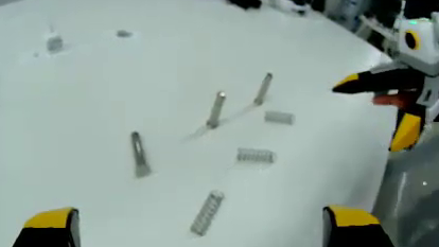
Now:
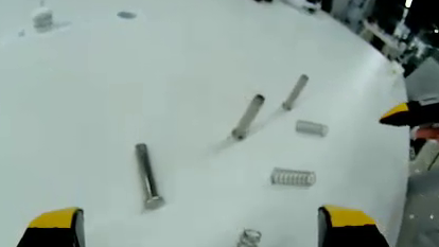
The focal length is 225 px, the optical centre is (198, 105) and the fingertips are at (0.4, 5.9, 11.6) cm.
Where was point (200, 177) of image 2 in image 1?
[179, 155]
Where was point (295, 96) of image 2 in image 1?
[264, 92]
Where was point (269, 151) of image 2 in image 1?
[238, 136]
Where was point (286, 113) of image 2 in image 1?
[258, 107]
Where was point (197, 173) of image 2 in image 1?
[177, 152]
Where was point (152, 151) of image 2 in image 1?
[143, 137]
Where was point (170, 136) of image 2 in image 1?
[157, 126]
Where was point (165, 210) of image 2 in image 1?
[152, 178]
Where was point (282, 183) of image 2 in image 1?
[247, 160]
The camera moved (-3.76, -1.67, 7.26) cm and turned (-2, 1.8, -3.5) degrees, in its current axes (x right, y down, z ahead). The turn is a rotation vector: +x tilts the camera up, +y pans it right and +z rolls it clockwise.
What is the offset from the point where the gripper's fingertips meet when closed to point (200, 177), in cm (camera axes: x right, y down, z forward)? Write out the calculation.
Match in image 1: (179, 155)
Lens distortion: small
Corrected for the turn = (179, 155) rotated by (2, -1.8, 3.5) degrees = (169, 146)
Parallax in x = 169 − 200 = -31 px
Pixels from centre = 169 − 198 = -29 px
Depth = (focal length × move right − pixels from centre × move ahead) / parallax = (225 × (-3.76) − (-29) × 7.26) / (-31) = (-846 − (-210.54)) / (-31) = -635.46 / (-31) = 20.5 cm
Right of the camera ≈ 0.3 cm
Down from the camera ≈ 6.8 cm
From the fingertips = (right, down, depth) − fingertips = (0.3, 6.8, 20.5) − (0.4, 5.9, 11.6) = (-0.1, 0.9, 8.9) cm
Is that point where the fingertips would close? no
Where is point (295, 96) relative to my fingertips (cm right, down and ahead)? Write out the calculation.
Match in image 1: (264, 92)
Lens distortion: too large to triangulate
Estimated depth ≈ 30.0 cm
Right of the camera ≈ 13.9 cm
Down from the camera ≈ -1.3 cm
From the fingertips = (right, down, depth) − fingertips = (13.9, -1.3, 30.0) − (0.4, 5.9, 11.6) = (13.5, -7.2, 18.4) cm
Is that point where the fingertips would close? no
